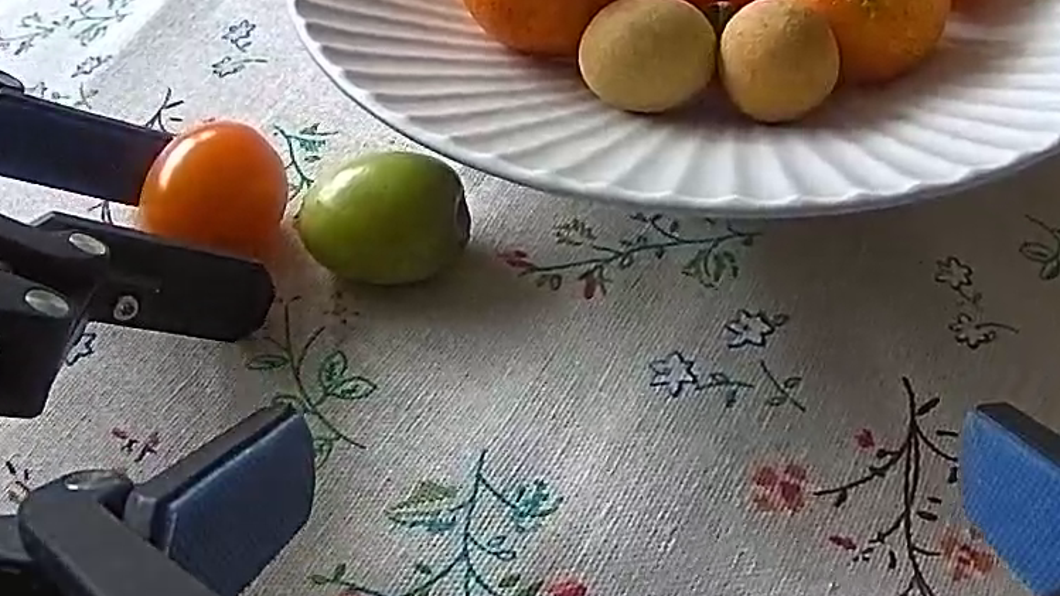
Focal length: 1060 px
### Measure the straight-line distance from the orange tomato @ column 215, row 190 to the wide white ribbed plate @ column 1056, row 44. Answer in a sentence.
The orange tomato @ column 215, row 190 and the wide white ribbed plate @ column 1056, row 44 are 17.8 centimetres apart.

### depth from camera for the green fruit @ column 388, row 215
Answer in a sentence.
The estimated depth of the green fruit @ column 388, row 215 from the camera is 19.6 centimetres.

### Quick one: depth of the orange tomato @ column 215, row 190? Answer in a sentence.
The orange tomato @ column 215, row 190 has a depth from the camera of 20.2 centimetres.

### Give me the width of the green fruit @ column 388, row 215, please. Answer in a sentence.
For the green fruit @ column 388, row 215, the width is 3.5 centimetres.

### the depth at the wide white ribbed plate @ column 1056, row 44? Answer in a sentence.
From the lens, the wide white ribbed plate @ column 1056, row 44 is about 21.2 centimetres away.

